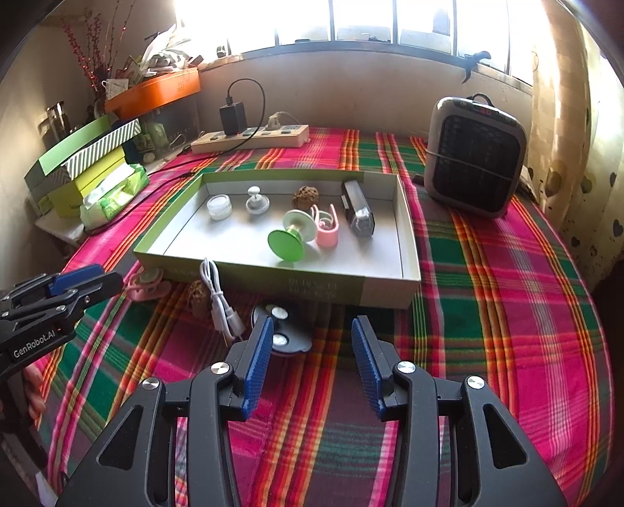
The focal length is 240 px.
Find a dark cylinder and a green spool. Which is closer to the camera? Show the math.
Dark cylinder: at (356, 212), depth ≈ 20.5 cm
Green spool: at (290, 238), depth ≈ 18.3 cm
Compare the depths: 18.3 < 20.5
Answer: green spool
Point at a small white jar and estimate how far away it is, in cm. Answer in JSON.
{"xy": [218, 206], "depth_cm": 24.3}
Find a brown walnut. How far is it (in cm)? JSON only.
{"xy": [196, 296], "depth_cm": 15.0}
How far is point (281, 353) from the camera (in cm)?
13.1
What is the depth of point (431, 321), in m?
0.156
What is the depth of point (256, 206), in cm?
24.4
